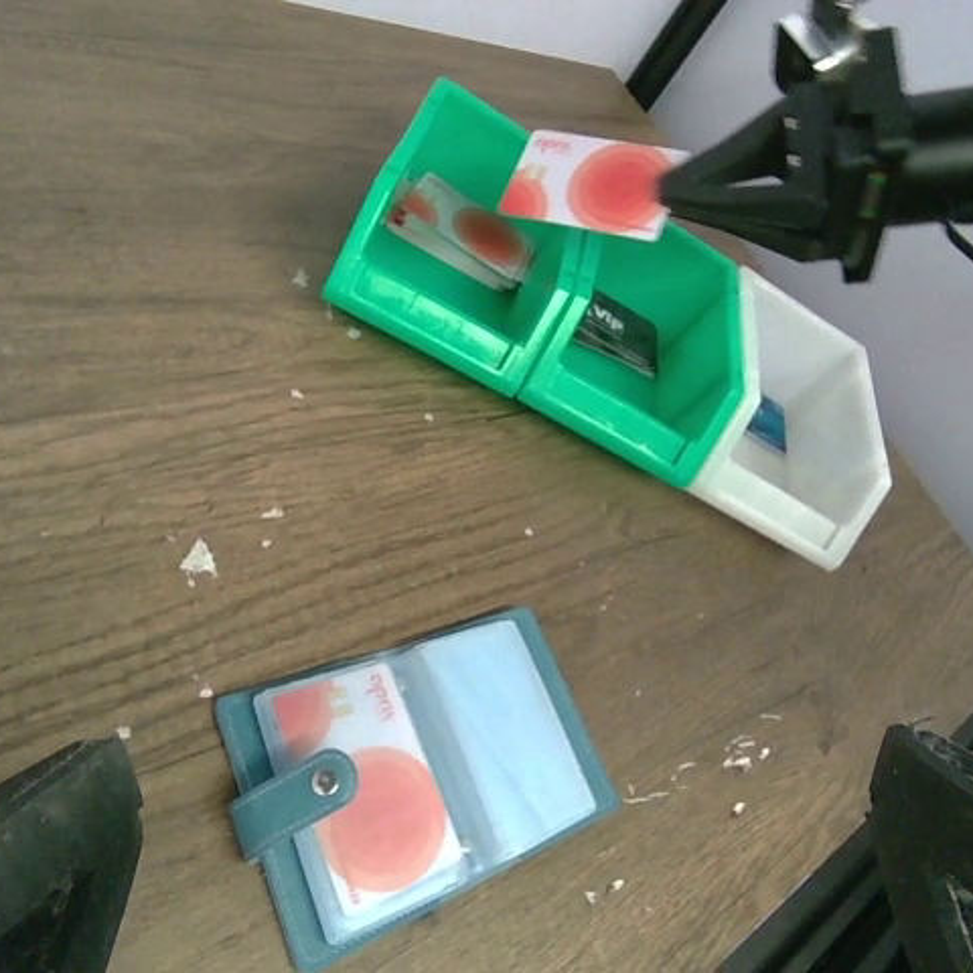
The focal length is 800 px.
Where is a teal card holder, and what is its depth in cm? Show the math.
Pixel: (513, 759)
Edges: (353, 659), (460, 892)
Apparent size = √((460 − 353)² + (892 − 659)²) = 256 px
Real size ≈ 10.3 cm
Distance from the camera = focal length × real size ÷ apparent size = 800 × 10.3 ÷ 256 = 32.2 cm
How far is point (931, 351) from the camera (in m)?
0.724
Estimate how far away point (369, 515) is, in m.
0.395
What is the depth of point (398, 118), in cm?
60.2
